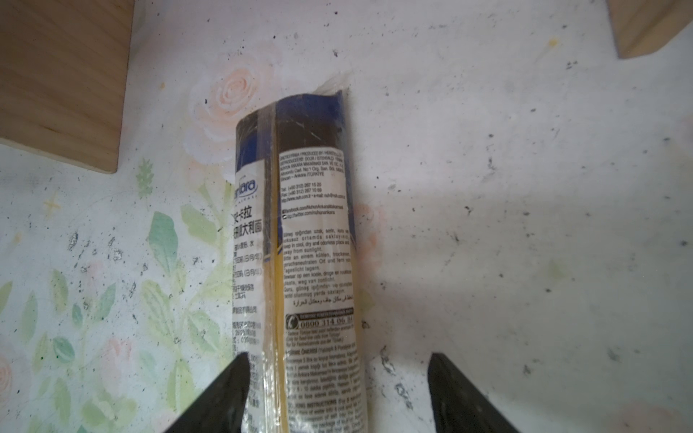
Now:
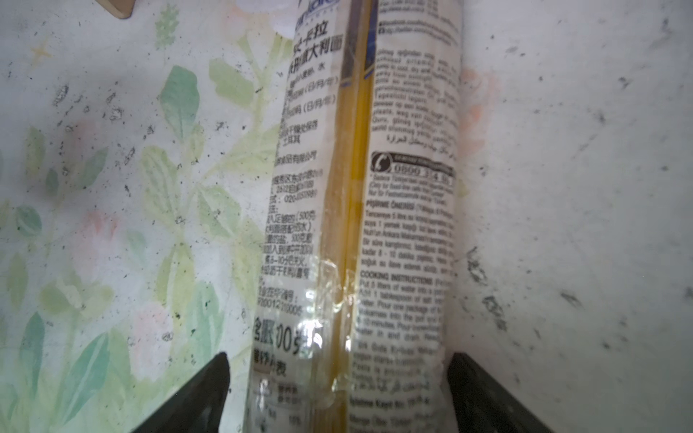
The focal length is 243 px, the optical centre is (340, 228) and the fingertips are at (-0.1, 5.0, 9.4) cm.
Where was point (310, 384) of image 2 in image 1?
out of view
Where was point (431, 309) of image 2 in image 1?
[337, 421]
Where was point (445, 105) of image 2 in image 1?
[335, 262]
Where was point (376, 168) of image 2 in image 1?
[289, 326]
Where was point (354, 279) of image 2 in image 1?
[284, 409]
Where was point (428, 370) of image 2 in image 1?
out of view
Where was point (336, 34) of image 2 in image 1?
[257, 218]
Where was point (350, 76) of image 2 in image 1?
[268, 253]
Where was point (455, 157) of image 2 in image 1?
[349, 296]
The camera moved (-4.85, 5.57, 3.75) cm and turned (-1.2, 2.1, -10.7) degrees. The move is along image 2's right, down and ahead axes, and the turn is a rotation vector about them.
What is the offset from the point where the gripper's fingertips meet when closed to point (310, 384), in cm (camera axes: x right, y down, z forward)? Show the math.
Same point in image 1: out of view, so can't triangulate
Depth ~ 7.8 cm
Right of the camera ~ -1.0 cm
Down from the camera ~ 4.7 cm
From the fingertips = (right, down, depth) - fingertips = (-1.0, 4.7, 7.8) - (-0.1, 5.0, 9.4) = (-0.9, -0.3, -1.6) cm
Would the fingertips close on that exact spot? maybe
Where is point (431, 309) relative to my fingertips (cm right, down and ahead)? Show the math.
Same point in image 1: (337, 421)
Lens distortion: small
Corrected for the turn = (337, 421) rotated by (1.2, -2.1, 10.7) degrees = (293, 409)
Shift in x = 293 - 431 = -138 px
Pixels from centre = 293 - 340 = -47 px
Depth = (focal length * move right - pixels from centre * move ahead) / shift = (243 * (-4.85) - (-47) * 3.75) / (-138) = (-1178.55 - (-176.25)) / (-138) = -1002.3 / (-138) = 7.3 cm
Right of the camera ~ 2.7 cm
Down from the camera ~ 2.2 cm
From the fingertips = (right, down, depth) - fingertips = (2.7, 2.2, 7.3) - (-0.1, 5.0, 9.4) = (2.8, -2.8, -2.1) cm
Would the fingertips close on that exact spot? no
